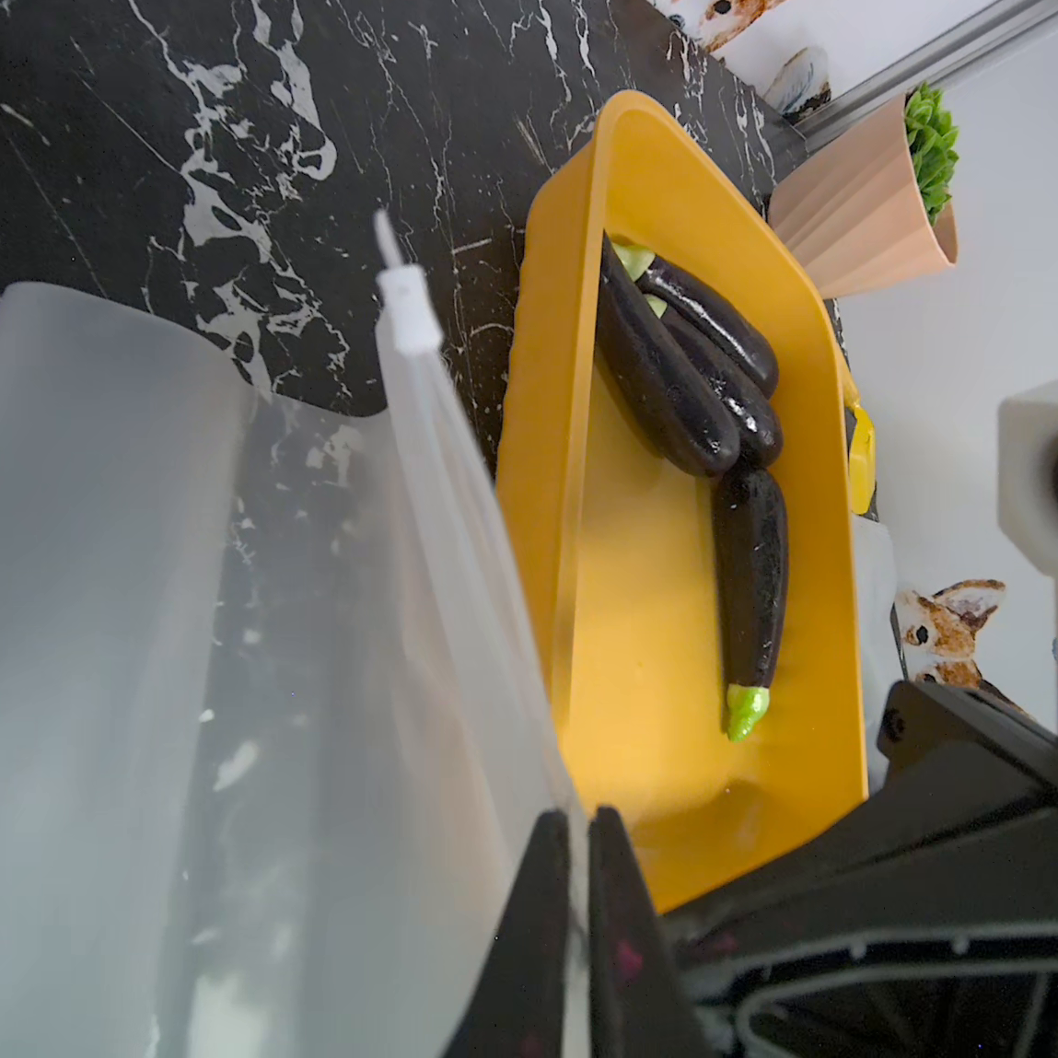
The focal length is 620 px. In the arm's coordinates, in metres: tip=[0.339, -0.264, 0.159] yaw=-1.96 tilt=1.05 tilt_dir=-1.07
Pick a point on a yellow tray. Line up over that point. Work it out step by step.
Yellow tray: at (560, 431)
Going straight down, the gripper lands at: (236, 759)
Error right in the image ≈ 0.074 m
Error up in the image ≈ 0.103 m
Image right, in the arm's axes = (cos(yaw), sin(yaw)) = (cos(-1.96), sin(-1.96)) = (-0.379, -0.925)
Image up, in the arm's axes = (-sin(yaw), cos(yaw)) = (0.925, -0.379)
Move = error right * image right + error up * image up = 0.074 * (-0.379, -0.925) + 0.103 * (0.925, -0.379) = (0.067, -0.107) m
Target = tip + move = (0.339, -0.264) + (0.067, -0.107) = (0.406, -0.371) m
Distance to move = sqrt(0.067^2 + (-0.107)^2) = 0.126 m
Lined up already (within 0.02 m)? 0.126 >= 0.02, so no
